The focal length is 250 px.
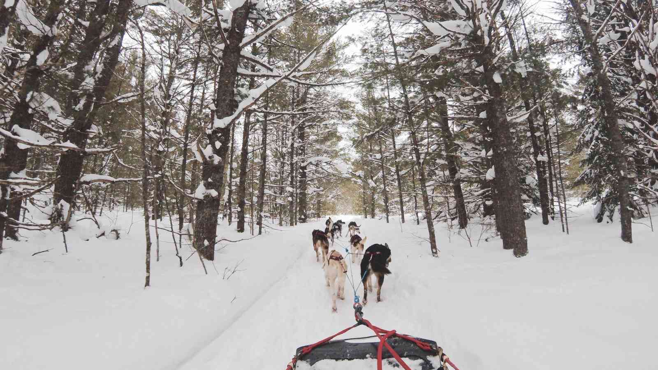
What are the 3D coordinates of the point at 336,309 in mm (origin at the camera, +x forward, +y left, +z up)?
(4824, -149, -2450)

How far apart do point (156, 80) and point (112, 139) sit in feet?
9.31

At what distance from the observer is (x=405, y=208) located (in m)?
29.1

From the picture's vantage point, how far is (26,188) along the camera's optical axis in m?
5.01

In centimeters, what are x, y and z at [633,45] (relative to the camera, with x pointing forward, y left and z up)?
(705, -873, 400)

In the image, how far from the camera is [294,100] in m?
18.4

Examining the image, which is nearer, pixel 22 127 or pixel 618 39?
pixel 22 127

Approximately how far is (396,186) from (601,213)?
56.4 feet

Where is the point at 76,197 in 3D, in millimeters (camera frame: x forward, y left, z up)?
(6320, 6500, -333)

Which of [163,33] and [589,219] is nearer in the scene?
[163,33]

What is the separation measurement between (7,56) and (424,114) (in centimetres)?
968

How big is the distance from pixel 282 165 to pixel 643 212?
1984cm

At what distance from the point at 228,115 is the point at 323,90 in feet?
48.4

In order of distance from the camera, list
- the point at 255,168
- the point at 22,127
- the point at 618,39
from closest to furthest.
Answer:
the point at 22,127, the point at 618,39, the point at 255,168

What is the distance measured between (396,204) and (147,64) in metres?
30.8

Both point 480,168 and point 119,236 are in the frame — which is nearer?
point 119,236

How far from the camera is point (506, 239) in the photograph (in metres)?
7.30

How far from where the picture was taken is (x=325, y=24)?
7.29 meters

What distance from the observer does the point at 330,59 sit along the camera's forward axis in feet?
35.6

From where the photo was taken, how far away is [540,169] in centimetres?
1052

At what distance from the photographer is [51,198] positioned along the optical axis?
6109mm

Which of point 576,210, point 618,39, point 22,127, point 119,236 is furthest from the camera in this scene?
point 576,210

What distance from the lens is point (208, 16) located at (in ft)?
22.6
